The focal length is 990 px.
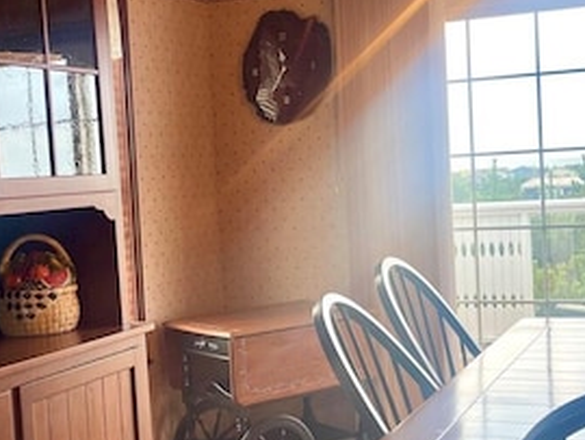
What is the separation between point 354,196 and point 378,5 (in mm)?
781

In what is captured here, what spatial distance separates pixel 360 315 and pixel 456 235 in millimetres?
2104

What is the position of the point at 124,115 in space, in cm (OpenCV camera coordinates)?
(-63, -39, 369)

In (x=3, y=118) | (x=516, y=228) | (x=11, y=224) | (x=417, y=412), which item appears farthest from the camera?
(x=516, y=228)

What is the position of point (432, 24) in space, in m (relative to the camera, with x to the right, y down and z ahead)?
(0.55, -0.78, 3.99)

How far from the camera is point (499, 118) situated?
13.7 feet

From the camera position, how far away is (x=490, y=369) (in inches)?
88.5

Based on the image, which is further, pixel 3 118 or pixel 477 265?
pixel 477 265

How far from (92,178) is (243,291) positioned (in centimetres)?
178

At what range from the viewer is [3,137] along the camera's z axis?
8.02 feet

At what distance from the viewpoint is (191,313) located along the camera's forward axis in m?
4.16

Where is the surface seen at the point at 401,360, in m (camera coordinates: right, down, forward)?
(0.25, 0.32, 2.26)

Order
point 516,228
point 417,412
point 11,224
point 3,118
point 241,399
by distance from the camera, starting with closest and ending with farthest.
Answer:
1. point 417,412
2. point 3,118
3. point 11,224
4. point 241,399
5. point 516,228

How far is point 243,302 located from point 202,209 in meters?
0.47

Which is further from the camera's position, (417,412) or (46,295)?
(46,295)

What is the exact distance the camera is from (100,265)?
9.40 feet

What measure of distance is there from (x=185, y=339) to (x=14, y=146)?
1.50 m

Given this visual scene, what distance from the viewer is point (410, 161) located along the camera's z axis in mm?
4053

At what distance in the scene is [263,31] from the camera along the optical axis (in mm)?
4288

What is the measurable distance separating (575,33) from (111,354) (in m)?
2.39

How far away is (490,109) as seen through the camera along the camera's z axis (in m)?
4.19

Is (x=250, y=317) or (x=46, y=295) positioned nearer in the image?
(x=46, y=295)

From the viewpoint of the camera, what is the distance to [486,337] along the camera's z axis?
14.5 ft
